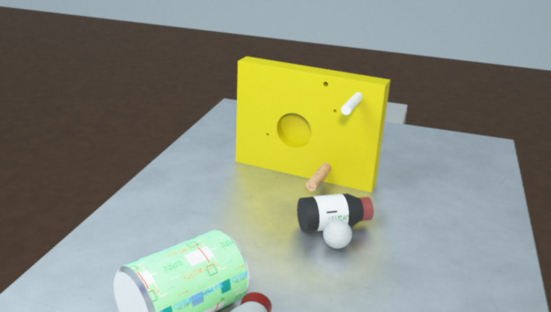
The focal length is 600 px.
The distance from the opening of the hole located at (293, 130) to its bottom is 1.8 cm.
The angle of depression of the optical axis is 25 deg.
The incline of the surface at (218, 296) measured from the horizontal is 89 deg.
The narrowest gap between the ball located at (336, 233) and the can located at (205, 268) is 13.9 cm.
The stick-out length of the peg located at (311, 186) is 6.6 cm.
